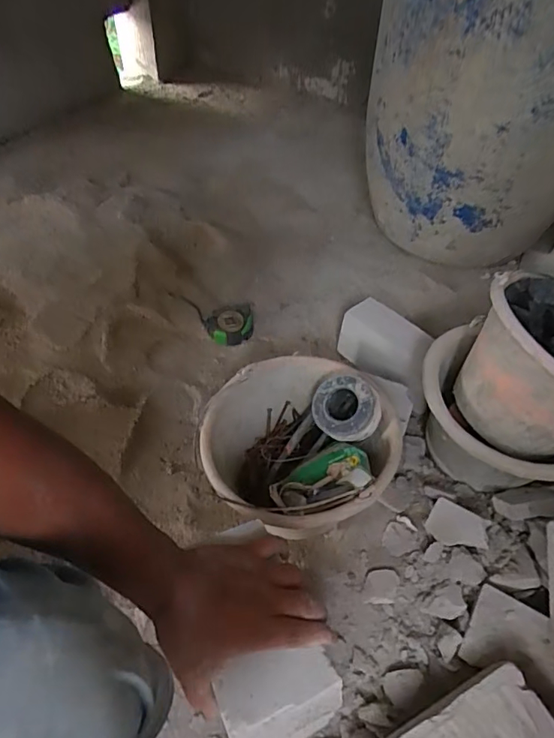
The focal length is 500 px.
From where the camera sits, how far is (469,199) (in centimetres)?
94.6

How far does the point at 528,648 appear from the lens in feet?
1.883

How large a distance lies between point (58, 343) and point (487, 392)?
0.678 meters

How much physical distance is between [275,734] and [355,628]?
9.06 inches

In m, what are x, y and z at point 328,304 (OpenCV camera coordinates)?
(0.103, -0.129, 1.014)

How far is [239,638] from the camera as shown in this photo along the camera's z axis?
41.7cm

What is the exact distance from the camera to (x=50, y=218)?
105.3 centimetres

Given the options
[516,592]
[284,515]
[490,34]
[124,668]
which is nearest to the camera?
[124,668]

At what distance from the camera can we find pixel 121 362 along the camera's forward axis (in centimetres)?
88.1

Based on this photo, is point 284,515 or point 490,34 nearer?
point 284,515

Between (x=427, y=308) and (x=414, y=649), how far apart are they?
0.653m

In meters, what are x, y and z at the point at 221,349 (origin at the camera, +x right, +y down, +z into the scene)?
(-0.104, -0.037, 0.938)

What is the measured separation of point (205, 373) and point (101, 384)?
0.572 ft

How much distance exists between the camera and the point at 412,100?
862 mm

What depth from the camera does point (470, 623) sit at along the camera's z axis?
599mm

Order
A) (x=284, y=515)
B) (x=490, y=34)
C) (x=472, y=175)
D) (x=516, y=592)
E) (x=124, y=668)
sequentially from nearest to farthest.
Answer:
(x=124, y=668) → (x=284, y=515) → (x=516, y=592) → (x=490, y=34) → (x=472, y=175)

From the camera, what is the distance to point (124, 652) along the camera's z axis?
0.283 meters

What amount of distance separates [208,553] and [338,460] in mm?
211

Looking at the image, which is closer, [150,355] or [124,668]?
[124,668]

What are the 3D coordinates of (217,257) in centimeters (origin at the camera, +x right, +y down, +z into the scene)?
(-13.5, -25.2, 113.8)

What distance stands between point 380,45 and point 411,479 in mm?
772

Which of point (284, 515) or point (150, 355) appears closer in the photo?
point (284, 515)

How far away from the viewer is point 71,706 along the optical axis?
0.241 metres
